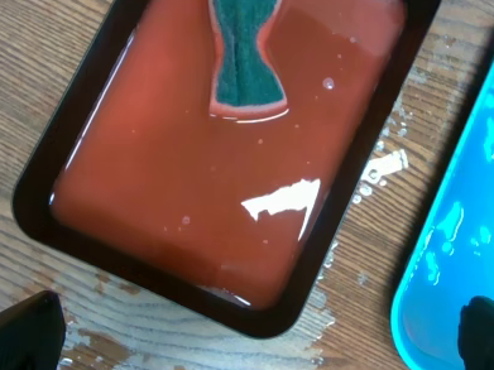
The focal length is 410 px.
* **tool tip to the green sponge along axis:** 20.3 cm.
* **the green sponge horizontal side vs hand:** Left.
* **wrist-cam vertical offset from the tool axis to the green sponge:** Up by 2.8 cm.
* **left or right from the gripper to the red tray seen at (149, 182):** Left.
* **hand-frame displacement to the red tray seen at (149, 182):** Left by 7.7 cm, down by 5.8 cm and forward by 17.7 cm.
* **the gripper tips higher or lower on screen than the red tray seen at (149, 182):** Lower.
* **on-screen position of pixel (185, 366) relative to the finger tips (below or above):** Below.
